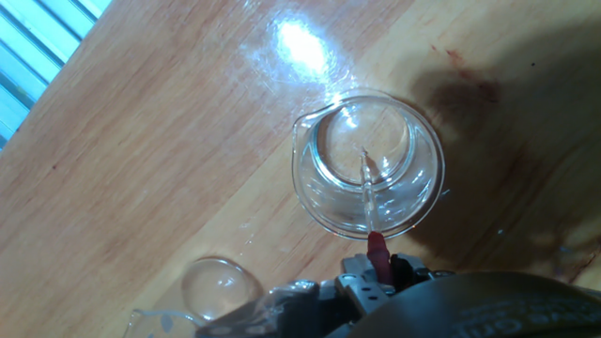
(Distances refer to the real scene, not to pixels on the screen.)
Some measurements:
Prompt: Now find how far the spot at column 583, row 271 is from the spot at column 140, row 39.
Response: The distance from the spot at column 140, row 39 to the spot at column 583, row 271 is 38.3 centimeters.

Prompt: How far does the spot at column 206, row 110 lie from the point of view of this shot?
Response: The depth at the spot at column 206, row 110 is 33.0 centimeters.

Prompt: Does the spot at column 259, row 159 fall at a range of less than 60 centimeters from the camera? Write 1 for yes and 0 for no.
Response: 1

